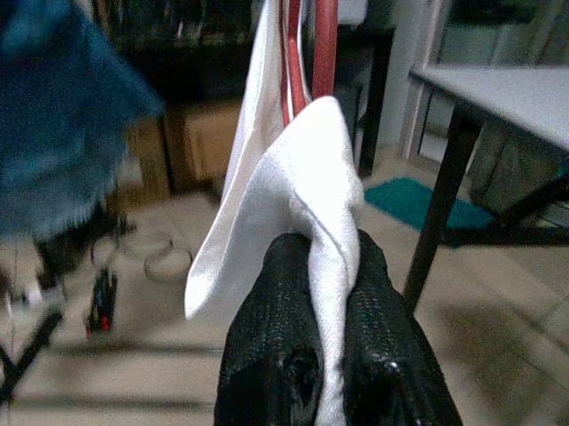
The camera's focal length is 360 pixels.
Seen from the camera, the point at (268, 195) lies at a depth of 0.089 meters.
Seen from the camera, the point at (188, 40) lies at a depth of 1.051 meters.
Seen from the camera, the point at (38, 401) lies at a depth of 0.837 meters.
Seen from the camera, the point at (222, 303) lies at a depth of 0.123 meters.
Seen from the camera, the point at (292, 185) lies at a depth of 0.079 meters.
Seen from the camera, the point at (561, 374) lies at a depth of 0.873 meters.
